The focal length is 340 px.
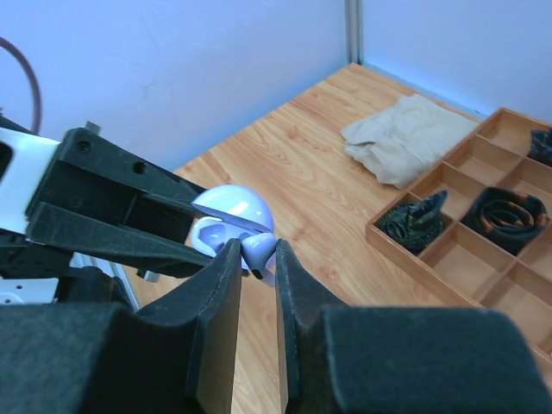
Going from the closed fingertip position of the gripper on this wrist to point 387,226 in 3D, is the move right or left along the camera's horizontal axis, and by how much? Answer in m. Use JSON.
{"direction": "right", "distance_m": 0.170}

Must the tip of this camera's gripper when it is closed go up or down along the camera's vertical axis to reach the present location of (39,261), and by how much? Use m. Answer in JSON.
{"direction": "down", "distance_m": 0.032}

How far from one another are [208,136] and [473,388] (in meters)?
0.790

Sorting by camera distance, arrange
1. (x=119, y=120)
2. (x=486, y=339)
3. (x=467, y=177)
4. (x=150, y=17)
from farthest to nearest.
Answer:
1. (x=119, y=120)
2. (x=150, y=17)
3. (x=467, y=177)
4. (x=486, y=339)

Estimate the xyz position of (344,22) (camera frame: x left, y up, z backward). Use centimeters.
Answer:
(-17.3, 44.2, -80.8)

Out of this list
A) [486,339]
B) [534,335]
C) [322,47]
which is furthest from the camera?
[322,47]

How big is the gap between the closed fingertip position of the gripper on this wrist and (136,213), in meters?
0.116

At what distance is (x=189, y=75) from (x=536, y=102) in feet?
2.084

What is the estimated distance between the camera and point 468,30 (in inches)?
23.62

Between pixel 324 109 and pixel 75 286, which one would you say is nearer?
pixel 75 286

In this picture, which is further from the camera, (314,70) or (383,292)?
(314,70)

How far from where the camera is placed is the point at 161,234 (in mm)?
239

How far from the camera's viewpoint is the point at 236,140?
76.4 centimetres

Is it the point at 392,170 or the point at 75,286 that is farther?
the point at 392,170

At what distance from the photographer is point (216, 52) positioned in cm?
67.5

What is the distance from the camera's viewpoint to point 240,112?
2.595 ft

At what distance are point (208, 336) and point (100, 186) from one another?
0.179 meters

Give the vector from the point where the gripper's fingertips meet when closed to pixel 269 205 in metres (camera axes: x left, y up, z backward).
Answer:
(0.001, 0.018, -0.475)

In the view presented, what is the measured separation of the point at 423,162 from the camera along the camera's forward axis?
564 millimetres

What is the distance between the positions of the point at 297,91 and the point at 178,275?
0.714 metres

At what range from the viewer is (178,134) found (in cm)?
73.4

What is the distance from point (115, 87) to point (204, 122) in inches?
7.92

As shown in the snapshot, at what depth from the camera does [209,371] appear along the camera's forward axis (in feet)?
0.212

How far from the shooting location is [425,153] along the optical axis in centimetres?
57.5

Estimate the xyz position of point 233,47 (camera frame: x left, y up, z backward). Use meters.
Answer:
(0.083, 0.324, -0.688)

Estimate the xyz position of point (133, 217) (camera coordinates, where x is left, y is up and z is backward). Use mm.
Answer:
(94, -9, -224)

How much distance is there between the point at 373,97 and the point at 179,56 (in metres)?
0.422
